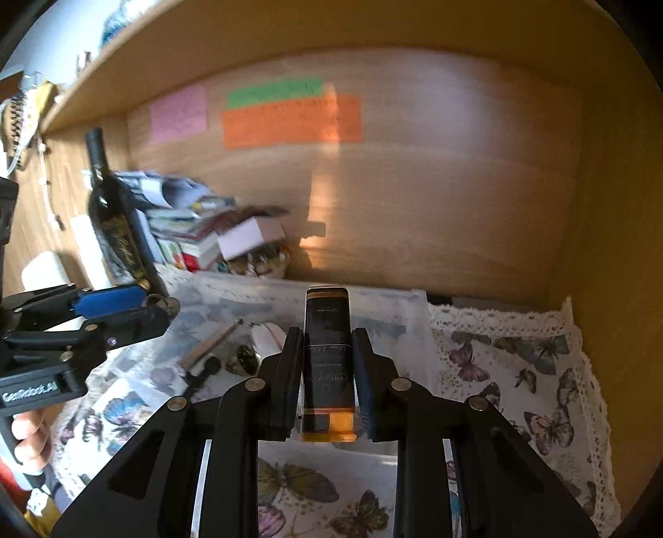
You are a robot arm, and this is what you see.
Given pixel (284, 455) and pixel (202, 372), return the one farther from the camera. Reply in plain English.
Probably pixel (202, 372).
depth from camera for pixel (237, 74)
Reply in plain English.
It's about 259 millimeters away.
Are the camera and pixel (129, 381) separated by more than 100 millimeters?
Yes
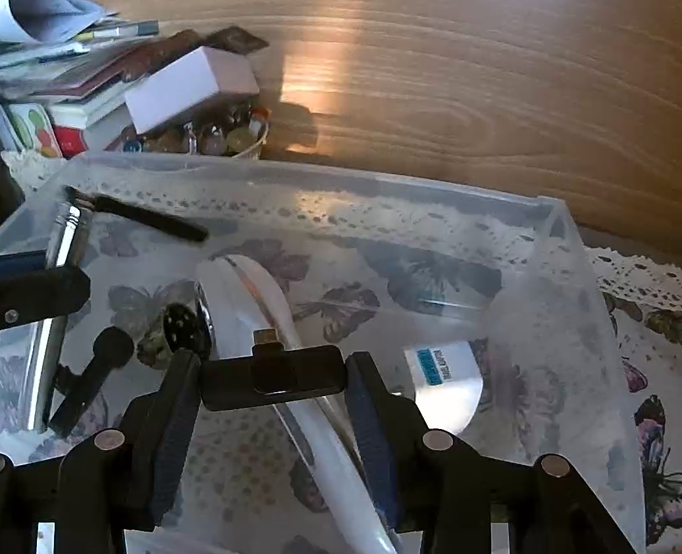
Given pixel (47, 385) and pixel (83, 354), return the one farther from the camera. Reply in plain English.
Probably pixel (83, 354).
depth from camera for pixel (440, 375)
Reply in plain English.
It's about 140 millimeters away.
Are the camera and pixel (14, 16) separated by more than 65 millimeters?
Yes
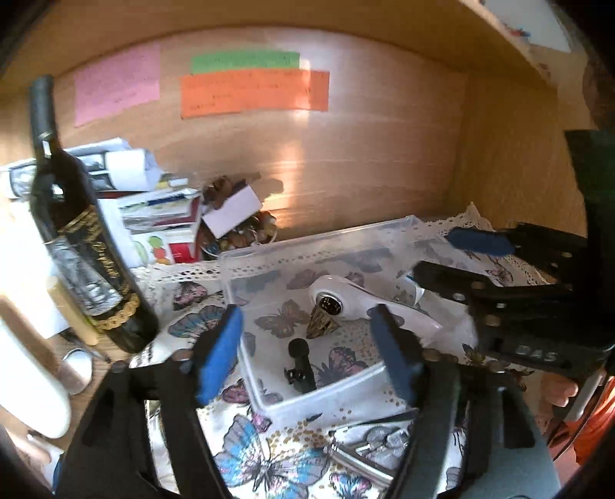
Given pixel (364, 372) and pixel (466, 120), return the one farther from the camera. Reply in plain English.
Probably pixel (466, 120).
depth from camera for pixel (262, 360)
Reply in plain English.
It's about 202 millimeters away.
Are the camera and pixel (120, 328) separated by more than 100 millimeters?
Yes
